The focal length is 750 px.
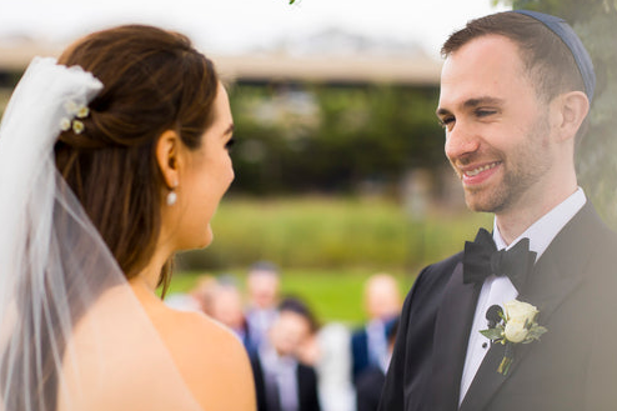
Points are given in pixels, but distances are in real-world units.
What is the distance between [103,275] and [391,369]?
0.85 meters

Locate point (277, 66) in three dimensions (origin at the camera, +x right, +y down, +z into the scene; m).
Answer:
(-0.85, -3.84, 20.66)

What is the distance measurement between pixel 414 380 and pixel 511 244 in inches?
17.3

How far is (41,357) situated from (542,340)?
113cm

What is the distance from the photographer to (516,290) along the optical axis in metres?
1.82

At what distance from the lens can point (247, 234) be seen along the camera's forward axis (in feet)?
67.2

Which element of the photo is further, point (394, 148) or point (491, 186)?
point (394, 148)

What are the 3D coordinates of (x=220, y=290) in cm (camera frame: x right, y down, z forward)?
(-92, 89, 783)

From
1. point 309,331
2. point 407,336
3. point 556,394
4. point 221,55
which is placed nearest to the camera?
point 556,394

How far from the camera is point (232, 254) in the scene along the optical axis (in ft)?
66.9

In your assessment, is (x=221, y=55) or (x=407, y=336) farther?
(x=221, y=55)

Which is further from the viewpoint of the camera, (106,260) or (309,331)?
(309,331)

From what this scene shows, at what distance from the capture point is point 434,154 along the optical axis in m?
20.3

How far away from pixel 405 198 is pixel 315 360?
14315 mm

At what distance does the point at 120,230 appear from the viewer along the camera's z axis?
5.58ft

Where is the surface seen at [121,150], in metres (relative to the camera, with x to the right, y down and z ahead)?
(-0.42, -0.12, 1.67)

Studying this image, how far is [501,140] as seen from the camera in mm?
1737

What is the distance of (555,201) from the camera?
177cm

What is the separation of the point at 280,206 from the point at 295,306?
1371 cm

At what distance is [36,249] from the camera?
1.74 m

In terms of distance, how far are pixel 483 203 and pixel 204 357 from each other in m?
0.74

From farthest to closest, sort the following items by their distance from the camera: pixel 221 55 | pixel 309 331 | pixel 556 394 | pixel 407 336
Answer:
pixel 221 55 > pixel 309 331 > pixel 407 336 > pixel 556 394

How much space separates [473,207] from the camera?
1.79m
